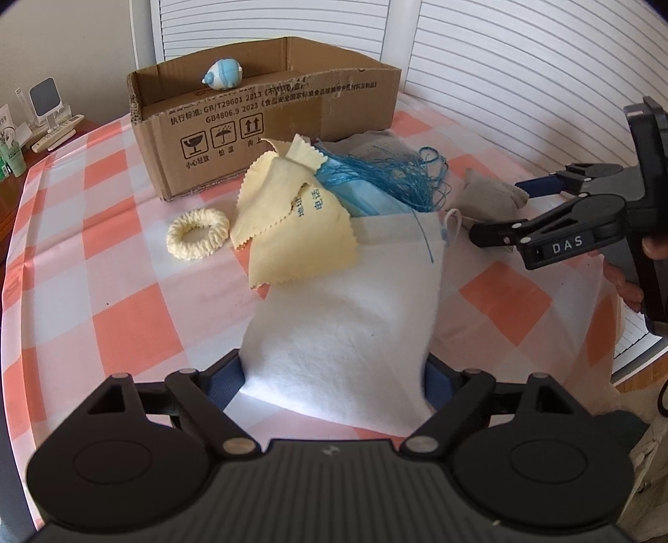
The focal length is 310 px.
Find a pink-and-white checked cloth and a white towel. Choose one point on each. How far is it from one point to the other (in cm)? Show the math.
Pink-and-white checked cloth: pixel (98, 300), depth: about 16.5 cm
White towel: pixel (335, 347), depth: about 12.4 cm
Offset across the image: about 15.7 cm
Depth offset = 16.5 - 12.4 = 4.1 cm
Straight-line distance = sqrt(offset across the image^2 + depth offset^2) = sqrt(15.7^2 + 4.1^2) = 16.2 cm
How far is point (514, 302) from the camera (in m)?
0.19
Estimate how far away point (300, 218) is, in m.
0.14
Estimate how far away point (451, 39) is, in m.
0.34
